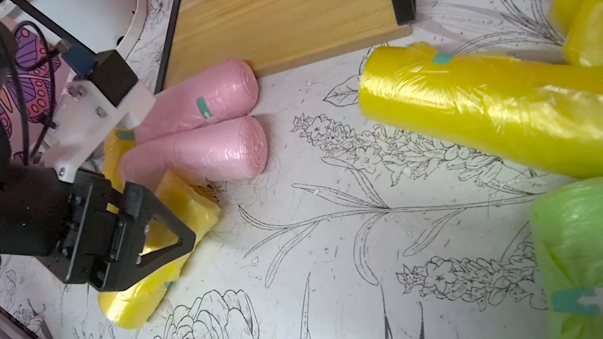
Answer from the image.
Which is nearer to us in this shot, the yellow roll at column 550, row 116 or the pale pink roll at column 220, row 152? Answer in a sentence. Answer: Pretty sure it's the yellow roll.
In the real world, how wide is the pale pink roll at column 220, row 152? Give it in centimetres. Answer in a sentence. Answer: That'd be about 5 cm.
